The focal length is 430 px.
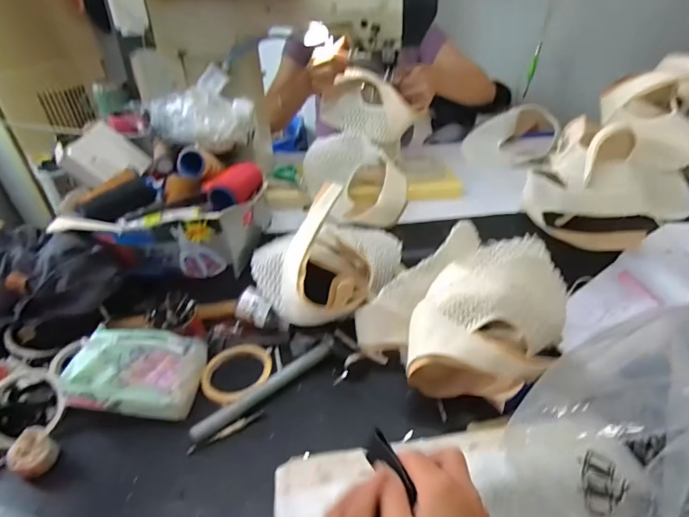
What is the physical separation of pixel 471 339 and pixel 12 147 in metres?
1.940

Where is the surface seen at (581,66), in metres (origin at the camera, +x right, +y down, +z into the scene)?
(1.223, -0.986, 2.129)

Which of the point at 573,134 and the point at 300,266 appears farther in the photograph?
the point at 573,134

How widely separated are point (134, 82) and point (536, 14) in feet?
6.419

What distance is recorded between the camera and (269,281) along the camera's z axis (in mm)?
640

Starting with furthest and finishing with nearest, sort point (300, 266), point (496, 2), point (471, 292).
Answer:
point (496, 2), point (300, 266), point (471, 292)

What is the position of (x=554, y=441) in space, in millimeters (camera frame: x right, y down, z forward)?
(224, 195, 442)

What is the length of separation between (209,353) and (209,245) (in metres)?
0.157

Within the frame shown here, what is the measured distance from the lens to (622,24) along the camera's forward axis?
2014 mm

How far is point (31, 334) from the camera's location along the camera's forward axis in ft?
2.154

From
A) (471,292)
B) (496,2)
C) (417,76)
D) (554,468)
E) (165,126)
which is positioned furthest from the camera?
(496,2)

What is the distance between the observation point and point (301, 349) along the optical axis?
0.648 m

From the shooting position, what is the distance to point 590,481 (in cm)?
39.9

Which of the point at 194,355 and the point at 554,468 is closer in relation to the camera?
the point at 554,468

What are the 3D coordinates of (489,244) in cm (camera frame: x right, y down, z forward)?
(20.0, -1.9, 57.6)

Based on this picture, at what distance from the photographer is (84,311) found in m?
0.635

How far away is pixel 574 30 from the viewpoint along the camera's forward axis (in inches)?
80.56

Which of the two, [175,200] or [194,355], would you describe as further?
[175,200]

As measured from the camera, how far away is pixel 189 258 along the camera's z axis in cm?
65.3

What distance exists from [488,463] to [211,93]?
71.0 centimetres

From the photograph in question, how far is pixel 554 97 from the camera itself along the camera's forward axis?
2188 millimetres

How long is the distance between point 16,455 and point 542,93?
2.451 meters

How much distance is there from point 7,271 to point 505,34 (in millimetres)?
2194
